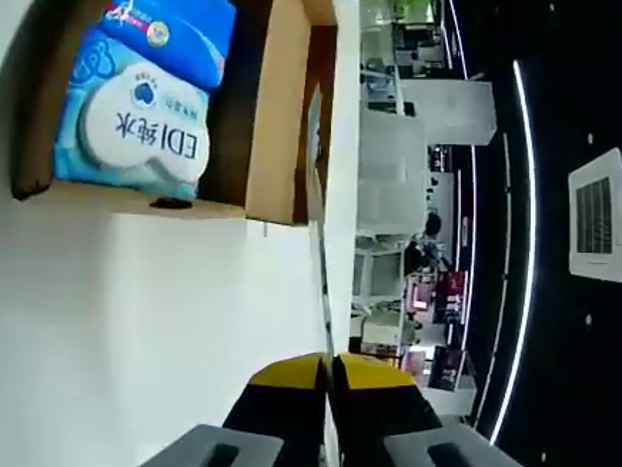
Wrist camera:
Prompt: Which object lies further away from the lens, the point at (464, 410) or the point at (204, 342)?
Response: The point at (464, 410) is further away.

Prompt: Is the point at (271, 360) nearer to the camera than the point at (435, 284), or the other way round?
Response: The point at (271, 360), it seems.

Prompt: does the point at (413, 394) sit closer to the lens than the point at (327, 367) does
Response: yes

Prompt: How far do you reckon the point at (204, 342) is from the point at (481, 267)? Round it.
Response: I get 538 cm.

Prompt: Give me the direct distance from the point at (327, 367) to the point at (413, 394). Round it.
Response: My estimate is 3 cm.

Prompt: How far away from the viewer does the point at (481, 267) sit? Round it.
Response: 467 cm or so.

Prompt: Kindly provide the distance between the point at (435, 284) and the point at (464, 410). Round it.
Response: 336 cm

